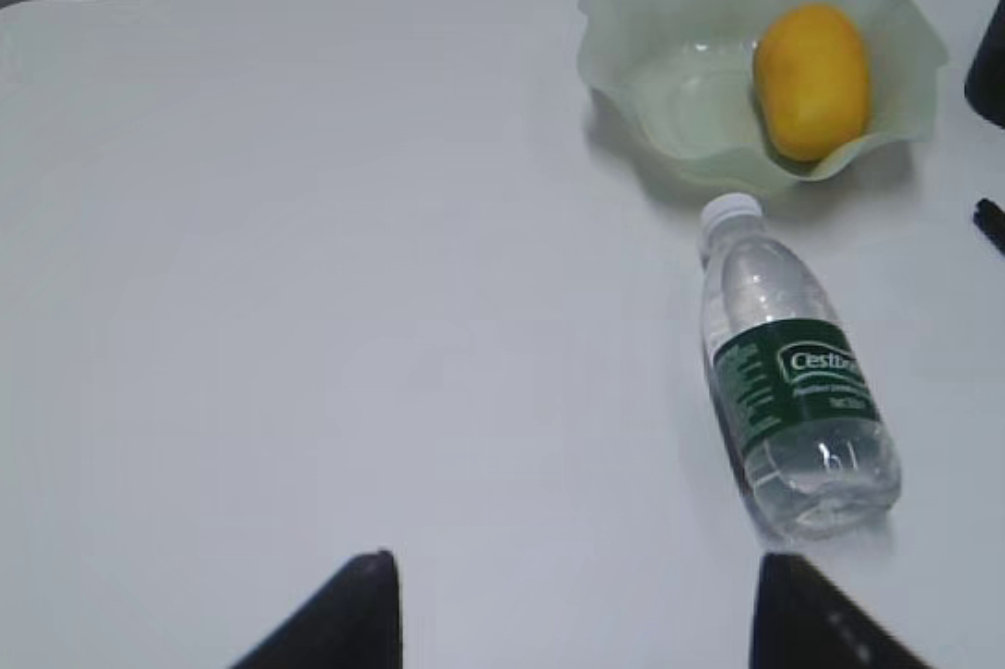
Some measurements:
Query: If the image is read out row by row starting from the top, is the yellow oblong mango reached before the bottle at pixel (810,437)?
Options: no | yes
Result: yes
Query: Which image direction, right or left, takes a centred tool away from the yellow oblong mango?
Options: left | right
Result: left
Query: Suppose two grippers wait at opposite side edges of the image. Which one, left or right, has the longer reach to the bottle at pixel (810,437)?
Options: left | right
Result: left
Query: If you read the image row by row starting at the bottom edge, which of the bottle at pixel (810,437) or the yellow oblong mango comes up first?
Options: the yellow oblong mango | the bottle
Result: the bottle
